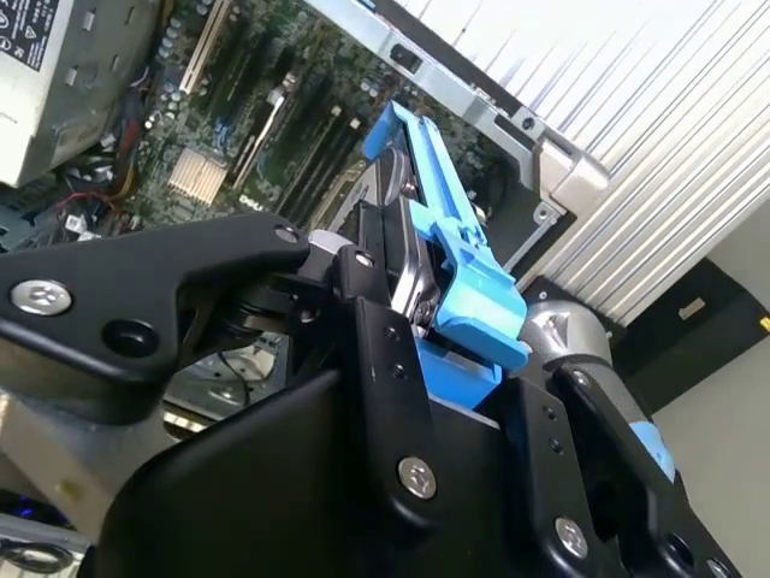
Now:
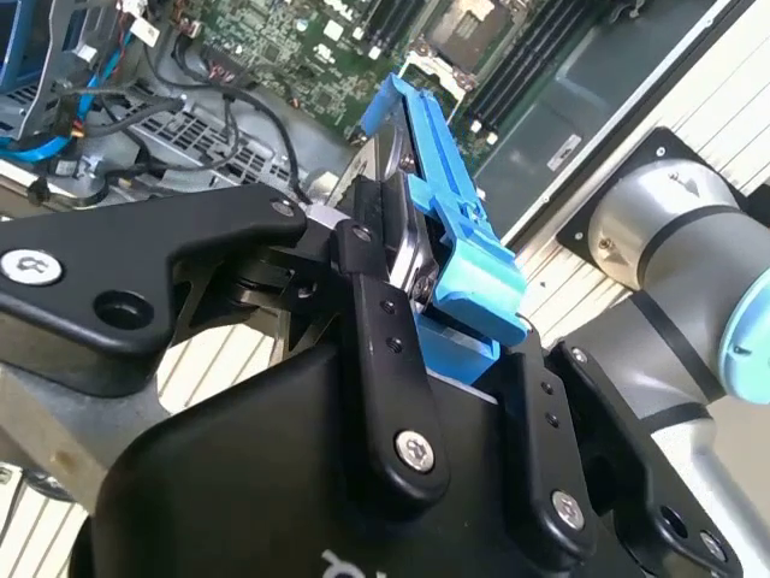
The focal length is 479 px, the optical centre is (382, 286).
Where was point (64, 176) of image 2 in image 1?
hidden
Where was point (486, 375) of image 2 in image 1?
on the gripper
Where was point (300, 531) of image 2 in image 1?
on the gripper
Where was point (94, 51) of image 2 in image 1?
hidden
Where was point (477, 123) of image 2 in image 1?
hidden
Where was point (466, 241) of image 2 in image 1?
moved
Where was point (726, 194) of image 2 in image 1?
[595, 336]
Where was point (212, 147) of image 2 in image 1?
hidden
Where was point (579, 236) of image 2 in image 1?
hidden
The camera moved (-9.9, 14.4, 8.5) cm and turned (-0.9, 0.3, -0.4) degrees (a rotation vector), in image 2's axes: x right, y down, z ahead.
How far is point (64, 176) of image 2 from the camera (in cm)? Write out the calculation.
Match in image 1: hidden, so can't triangulate
Estimated depth ≈ 34.5 cm
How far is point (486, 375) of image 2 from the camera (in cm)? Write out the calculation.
Match in image 1: it moves with the camera, so can't triangulate
Estimated depth ≈ 11.6 cm
